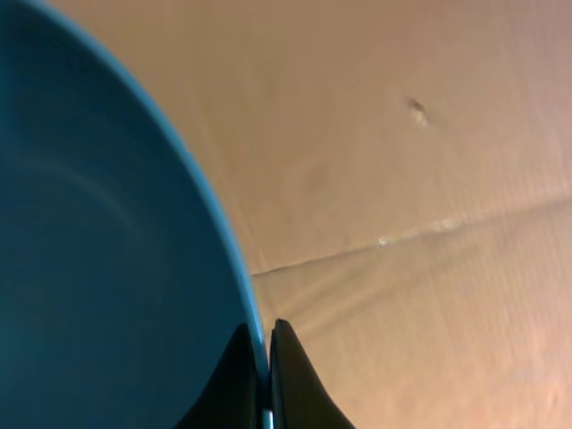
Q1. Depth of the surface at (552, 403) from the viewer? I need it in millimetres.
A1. The surface at (552, 403) sits about 412 millimetres away.

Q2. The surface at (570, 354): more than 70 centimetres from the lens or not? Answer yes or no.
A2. no

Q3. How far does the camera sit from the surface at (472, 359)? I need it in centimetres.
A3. The depth is 41.4 centimetres.

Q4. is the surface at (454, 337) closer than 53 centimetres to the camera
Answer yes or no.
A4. yes

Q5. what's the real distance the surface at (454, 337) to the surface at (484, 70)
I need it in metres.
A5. Approximately 0.259 metres.

